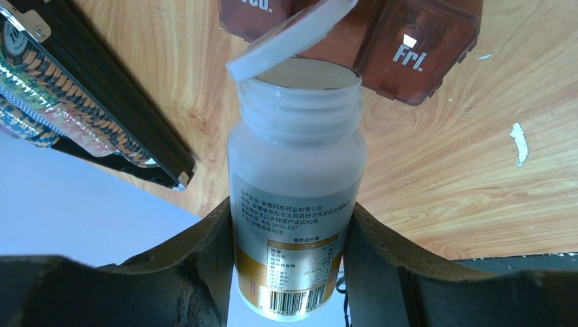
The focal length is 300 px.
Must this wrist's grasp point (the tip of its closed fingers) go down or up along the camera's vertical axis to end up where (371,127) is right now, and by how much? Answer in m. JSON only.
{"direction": "up", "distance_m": 0.040}

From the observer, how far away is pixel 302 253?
0.10 meters

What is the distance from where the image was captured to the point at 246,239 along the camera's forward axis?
109mm

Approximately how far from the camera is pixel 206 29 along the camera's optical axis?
15.4cm

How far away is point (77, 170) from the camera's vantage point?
0.62m

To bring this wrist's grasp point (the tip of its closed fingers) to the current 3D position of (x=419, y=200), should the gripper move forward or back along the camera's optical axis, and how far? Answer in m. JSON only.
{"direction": "forward", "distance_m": 0.069}

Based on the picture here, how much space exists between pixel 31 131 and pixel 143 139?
0.21 meters

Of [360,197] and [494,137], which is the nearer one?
[494,137]

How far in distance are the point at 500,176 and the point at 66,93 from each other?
27.8 cm

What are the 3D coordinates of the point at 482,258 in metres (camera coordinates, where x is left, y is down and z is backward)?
(-0.169, 0.083, -0.261)

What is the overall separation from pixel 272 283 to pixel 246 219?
30 millimetres

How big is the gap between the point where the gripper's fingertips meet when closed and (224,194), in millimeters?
269

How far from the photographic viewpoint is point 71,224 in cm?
58.5

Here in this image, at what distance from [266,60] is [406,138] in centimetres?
11.6

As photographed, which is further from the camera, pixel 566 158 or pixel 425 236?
pixel 425 236

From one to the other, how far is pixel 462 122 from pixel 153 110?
0.751 feet

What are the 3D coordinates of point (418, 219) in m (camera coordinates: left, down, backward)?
(-0.103, 0.044, -0.244)

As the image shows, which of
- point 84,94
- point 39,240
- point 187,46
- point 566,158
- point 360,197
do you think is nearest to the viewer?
point 566,158

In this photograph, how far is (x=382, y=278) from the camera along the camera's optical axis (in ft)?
0.24

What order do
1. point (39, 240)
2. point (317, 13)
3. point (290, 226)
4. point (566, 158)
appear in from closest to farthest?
1. point (317, 13)
2. point (290, 226)
3. point (566, 158)
4. point (39, 240)

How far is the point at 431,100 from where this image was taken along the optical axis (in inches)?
5.41

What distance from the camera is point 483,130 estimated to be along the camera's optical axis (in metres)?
0.14

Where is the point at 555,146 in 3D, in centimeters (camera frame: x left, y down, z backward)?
(-11.8, -0.9, -13.2)

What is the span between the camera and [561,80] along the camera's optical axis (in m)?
0.11

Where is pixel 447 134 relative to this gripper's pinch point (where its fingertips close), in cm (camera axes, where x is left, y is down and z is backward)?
(-8.1, -3.4, -0.2)

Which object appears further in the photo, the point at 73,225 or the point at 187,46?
the point at 73,225

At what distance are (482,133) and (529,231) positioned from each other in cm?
10.5
